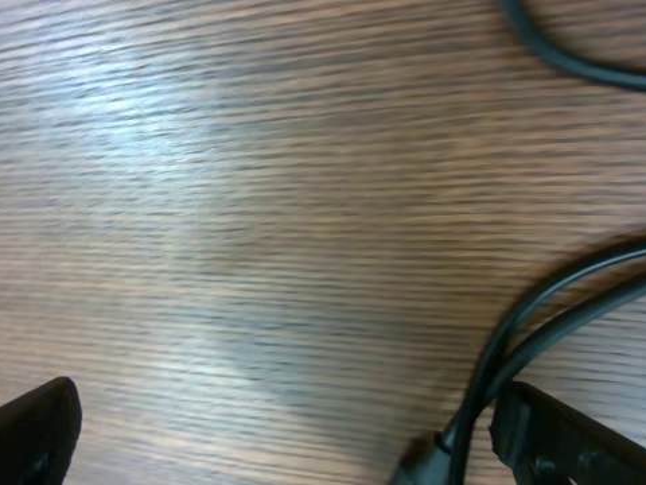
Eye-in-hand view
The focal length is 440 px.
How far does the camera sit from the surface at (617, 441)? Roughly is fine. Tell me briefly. About 7 centimetres.
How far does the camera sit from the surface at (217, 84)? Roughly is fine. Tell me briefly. About 10 centimetres.
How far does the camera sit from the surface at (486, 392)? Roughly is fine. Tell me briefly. About 10 centimetres.
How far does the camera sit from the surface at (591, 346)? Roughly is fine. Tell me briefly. About 10 centimetres.
